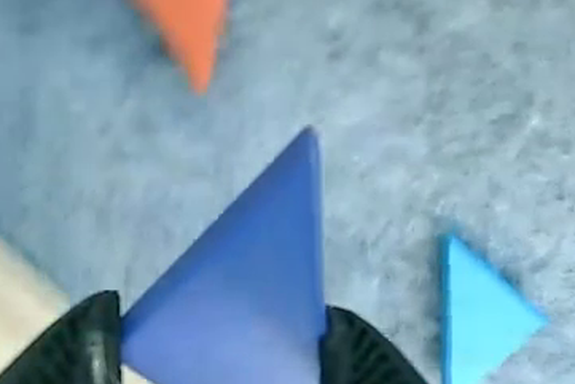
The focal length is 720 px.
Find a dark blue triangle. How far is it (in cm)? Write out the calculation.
Location: (225, 332)
Endpoints: (130, 312), (324, 308)
Span in the image = √((324 - 130)² + (312 - 308)²) = 194 px
Physical span ≈ 3.2 cm
Depth = focal length × physical span / span in the image = 720 × 3.2 / 194 = 11.9 cm
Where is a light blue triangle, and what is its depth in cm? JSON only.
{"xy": [489, 322], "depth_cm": 18.4}
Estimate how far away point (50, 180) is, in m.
0.181
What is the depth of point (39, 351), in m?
0.104
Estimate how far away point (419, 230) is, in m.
0.185
